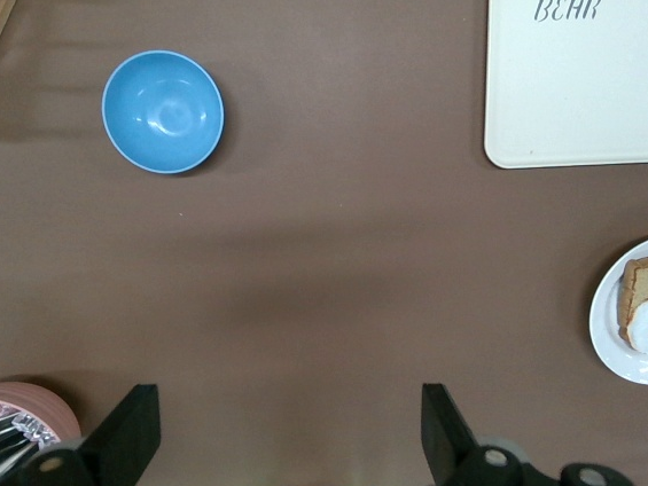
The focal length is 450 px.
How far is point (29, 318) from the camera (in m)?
0.59
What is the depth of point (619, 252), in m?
0.61
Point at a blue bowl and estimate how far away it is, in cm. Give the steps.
Position in the image: (162, 102)
Endpoints: (102, 112), (223, 112)
Apparent size = 223 − 102 = 121 px
Real size ≈ 13.1 cm
Distance from the camera = focal length × real size ÷ apparent size = 450 × 13.1 ÷ 121 = 48.7 cm
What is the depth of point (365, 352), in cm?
62.1
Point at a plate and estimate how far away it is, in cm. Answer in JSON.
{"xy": [633, 366], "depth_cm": 62.8}
